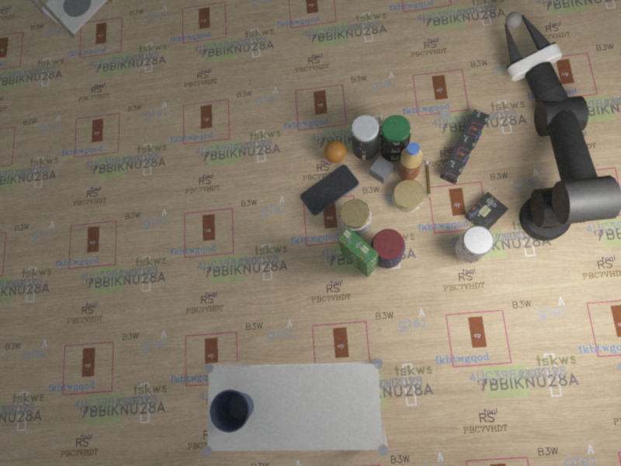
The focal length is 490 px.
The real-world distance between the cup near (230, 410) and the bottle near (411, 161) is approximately 0.7 metres.
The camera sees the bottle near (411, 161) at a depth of 1.2 metres.
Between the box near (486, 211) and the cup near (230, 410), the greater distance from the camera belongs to the box.
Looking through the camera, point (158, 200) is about 1.4 metres away.
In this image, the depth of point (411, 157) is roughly 1.2 metres.
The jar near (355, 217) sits 1.3 metres from the camera.
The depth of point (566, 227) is 1.2 metres.
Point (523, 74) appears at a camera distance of 1.3 metres.
